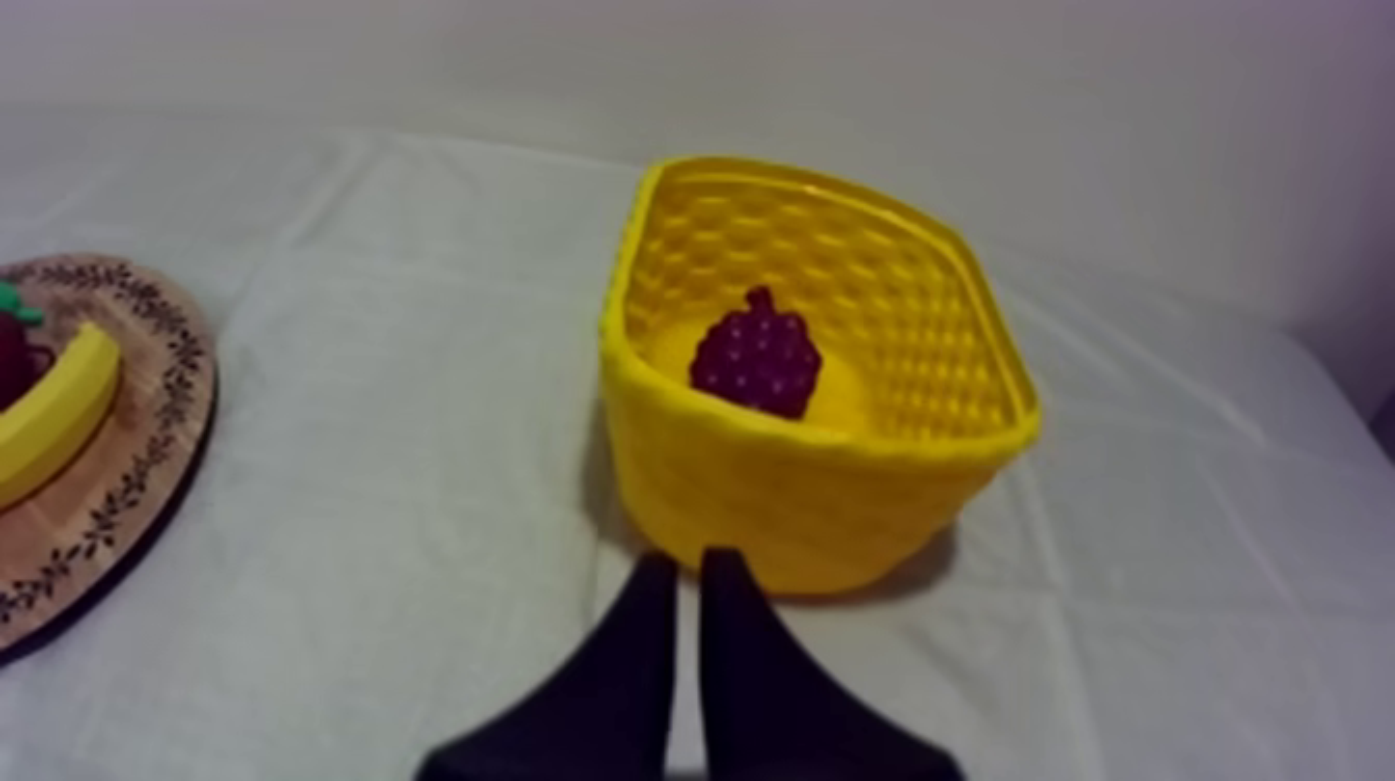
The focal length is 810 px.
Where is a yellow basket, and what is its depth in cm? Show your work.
Pixel: (825, 491)
Endpoints: (603, 329), (1025, 446)
Size in the image = √((1025 - 603)² + (446 - 329)²) = 438 px
True size ≈ 16.3 cm
Depth = focal length · true size / size in the image = 810 · 16.3 / 438 = 30.1 cm
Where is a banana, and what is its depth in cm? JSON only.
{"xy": [50, 422], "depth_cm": 27.9}
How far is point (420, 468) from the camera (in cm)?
35.9
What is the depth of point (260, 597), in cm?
28.6
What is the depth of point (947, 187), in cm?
64.6
